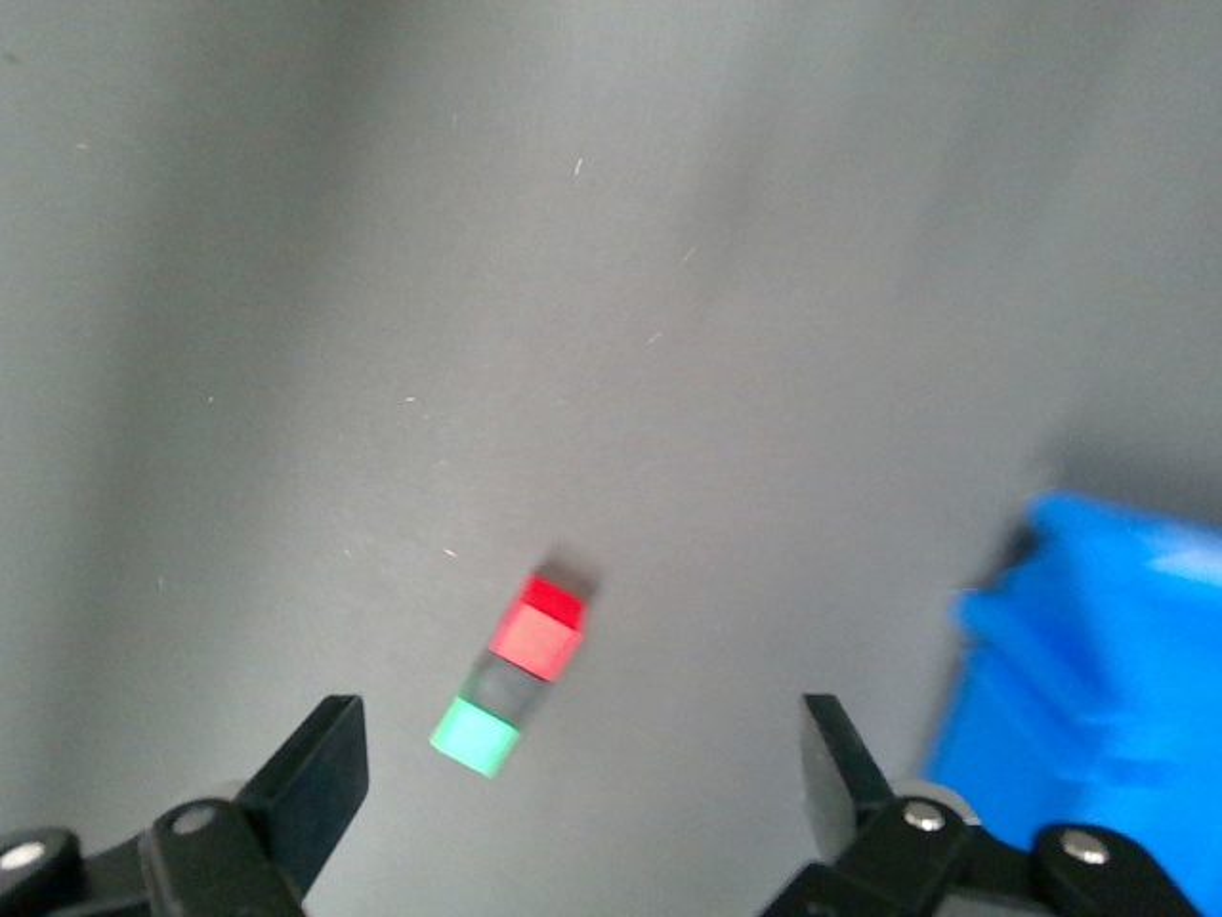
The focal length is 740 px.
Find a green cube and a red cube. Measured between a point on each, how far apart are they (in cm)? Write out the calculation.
Green cube: pixel (468, 734), depth ~ 41.6 cm
Red cube: pixel (537, 639), depth ~ 39.2 cm
Gap in the image plane ~ 7.3 cm
Depth gap = 41.6 - 39.2 = 2.4 cm
Total distance = sqrt(gap in the image plane**2 + depth gap**2) = sqrt(7.3**2 + 2.4**2) = 7.7 cm
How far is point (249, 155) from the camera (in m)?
0.363
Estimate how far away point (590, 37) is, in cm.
35.1
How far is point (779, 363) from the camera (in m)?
0.387
